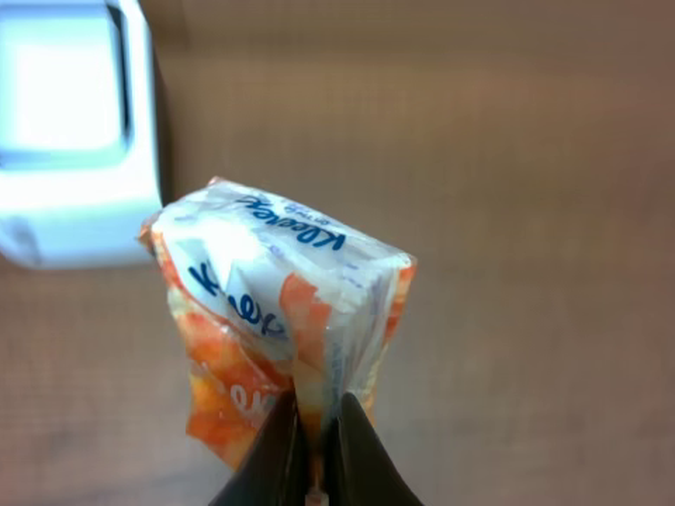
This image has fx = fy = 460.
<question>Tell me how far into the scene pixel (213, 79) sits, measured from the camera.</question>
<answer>The distance between the lens and pixel (213, 79) is 29.8 cm.</answer>
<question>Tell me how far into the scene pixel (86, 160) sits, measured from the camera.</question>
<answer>The distance between the lens and pixel (86, 160) is 20.3 cm.</answer>
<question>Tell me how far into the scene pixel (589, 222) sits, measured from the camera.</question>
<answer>The distance between the lens and pixel (589, 222) is 28.8 cm.</answer>
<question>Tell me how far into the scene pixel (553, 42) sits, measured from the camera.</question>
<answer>The distance between the lens and pixel (553, 42) is 33.8 cm.</answer>
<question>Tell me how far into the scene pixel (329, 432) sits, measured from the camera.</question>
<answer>The distance between the lens and pixel (329, 432) is 8.3 cm.</answer>
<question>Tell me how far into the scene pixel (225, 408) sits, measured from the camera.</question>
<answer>The distance between the lens and pixel (225, 408) is 11.4 cm.</answer>
